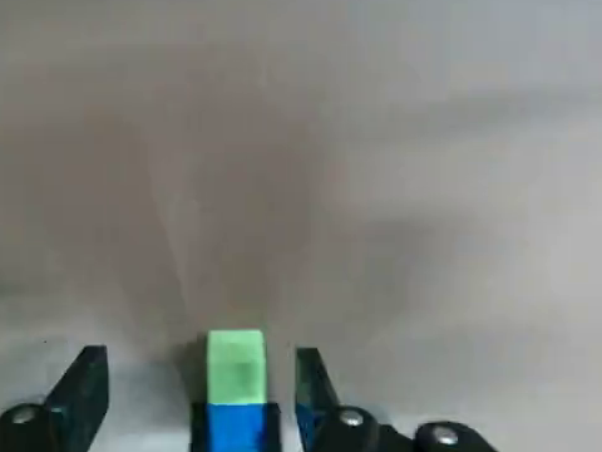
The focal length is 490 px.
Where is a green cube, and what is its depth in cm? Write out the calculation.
Position in the image: (236, 352)
Endpoints: (237, 330), (237, 404)
Apparent size = 404 - 330 = 74 px
Physical size: about 2.4 cm
Distance = focal length * physical size / apparent size = 490 * 2.4 / 74 = 15.9 cm
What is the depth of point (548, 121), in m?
0.160
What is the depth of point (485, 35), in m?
0.152
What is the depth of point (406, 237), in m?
0.173
